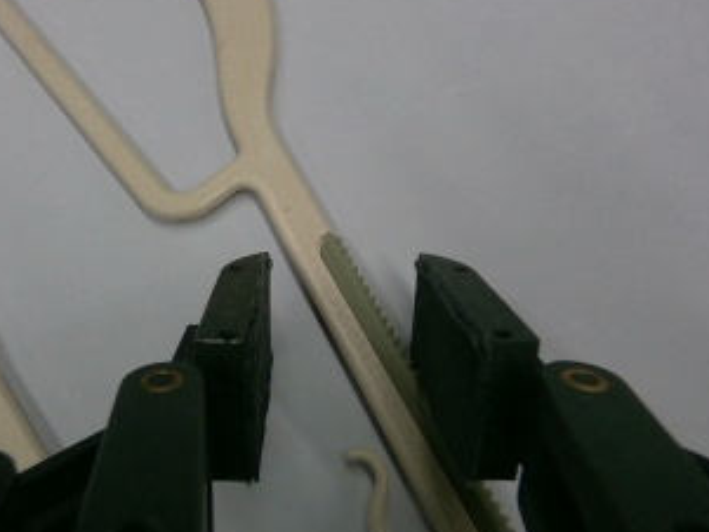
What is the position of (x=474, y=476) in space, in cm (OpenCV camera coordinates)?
(1.7, 3.1, 7.6)

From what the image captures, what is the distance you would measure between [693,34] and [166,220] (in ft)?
0.496

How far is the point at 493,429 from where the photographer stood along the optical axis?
74 millimetres

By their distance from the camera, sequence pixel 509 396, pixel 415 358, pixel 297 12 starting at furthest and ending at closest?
pixel 297 12, pixel 415 358, pixel 509 396

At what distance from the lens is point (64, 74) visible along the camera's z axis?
0.417ft

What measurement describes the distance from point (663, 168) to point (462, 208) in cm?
5.2

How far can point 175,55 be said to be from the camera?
0.437 feet

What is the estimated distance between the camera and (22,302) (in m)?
0.106

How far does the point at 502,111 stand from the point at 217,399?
10.7 centimetres

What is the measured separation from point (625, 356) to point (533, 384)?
2.14 inches

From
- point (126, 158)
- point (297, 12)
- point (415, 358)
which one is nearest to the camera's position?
point (415, 358)

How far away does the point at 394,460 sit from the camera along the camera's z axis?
101 millimetres

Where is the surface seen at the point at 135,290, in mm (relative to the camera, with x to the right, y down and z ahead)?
(-49, 6, 110)

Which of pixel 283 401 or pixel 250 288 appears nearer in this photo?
pixel 250 288

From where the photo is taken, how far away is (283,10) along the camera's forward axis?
0.142m

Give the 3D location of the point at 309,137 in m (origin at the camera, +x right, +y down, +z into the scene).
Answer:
(-0.012, -0.032, 0.128)

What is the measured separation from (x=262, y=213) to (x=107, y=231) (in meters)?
0.036

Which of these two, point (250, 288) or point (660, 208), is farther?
point (660, 208)

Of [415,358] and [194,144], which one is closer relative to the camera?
[415,358]

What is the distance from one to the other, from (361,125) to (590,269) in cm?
6.4

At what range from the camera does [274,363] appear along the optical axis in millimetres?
106

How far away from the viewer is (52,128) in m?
0.121

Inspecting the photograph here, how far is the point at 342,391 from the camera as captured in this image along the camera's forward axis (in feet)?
0.352
